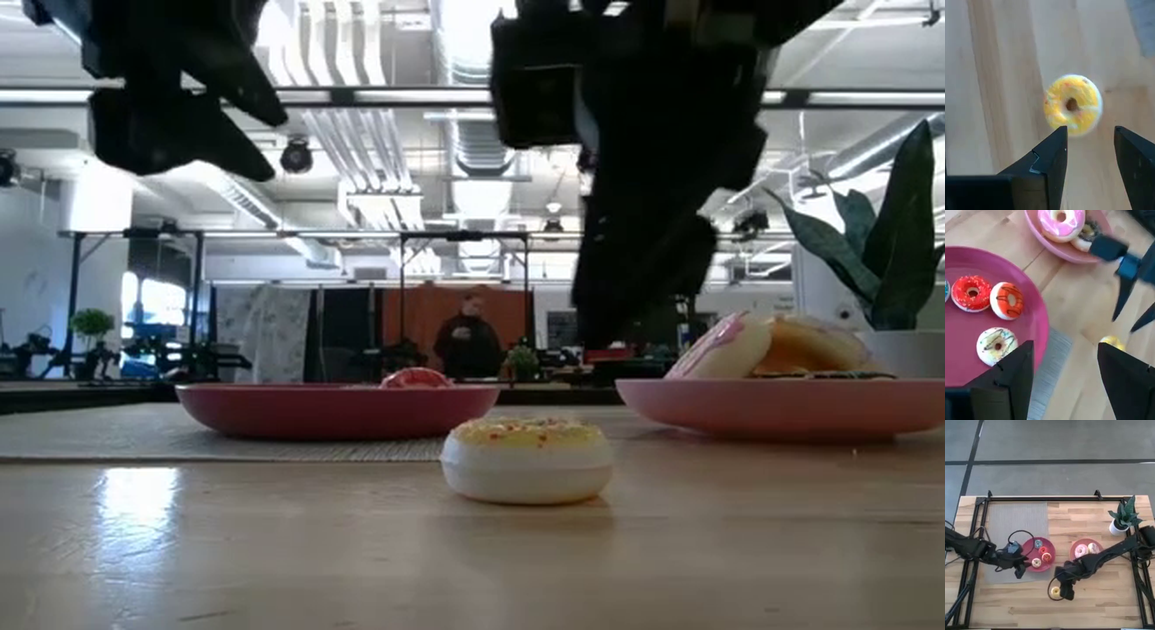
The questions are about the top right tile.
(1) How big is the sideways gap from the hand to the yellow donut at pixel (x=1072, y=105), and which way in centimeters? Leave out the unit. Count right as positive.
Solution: -1.4
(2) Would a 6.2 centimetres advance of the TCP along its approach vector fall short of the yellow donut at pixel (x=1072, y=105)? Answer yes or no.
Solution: no
